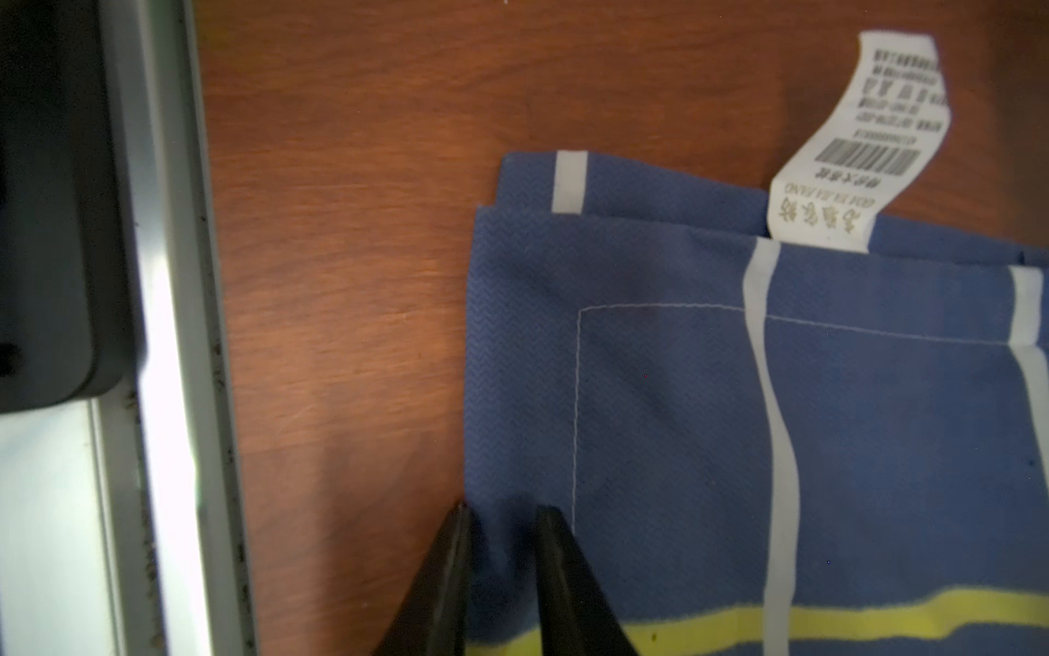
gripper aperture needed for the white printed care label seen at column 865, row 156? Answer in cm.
2.8
